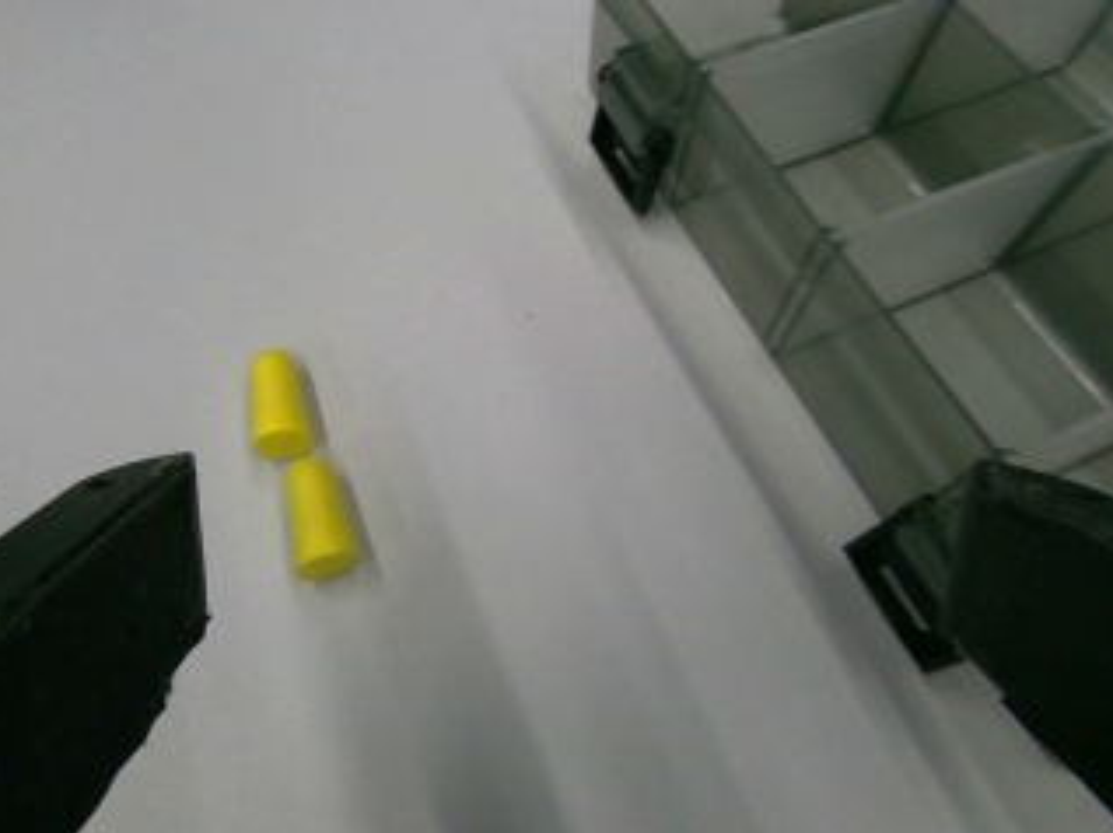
Ignore everything else; how wide is the earplugs @ (278,407)?
=> 1.2 centimeters.
Give me the range from the camera to the box @ (978,211).
A: 1.7 centimeters B: 3.6 centimeters C: 7.4 centimeters D: 15.2 centimeters
=> D
how long is the earplugs @ (278,407) actually, not in the image
A: 4.2 centimeters B: 2.5 centimeters C: 11.6 centimeters D: 7.0 centimeters
=> B
How far back from the lens is the earplugs @ (278,407)?
A: 34.4 centimeters B: 73.7 centimeters C: 16.1 centimeters D: 157.8 centimeters
=> C
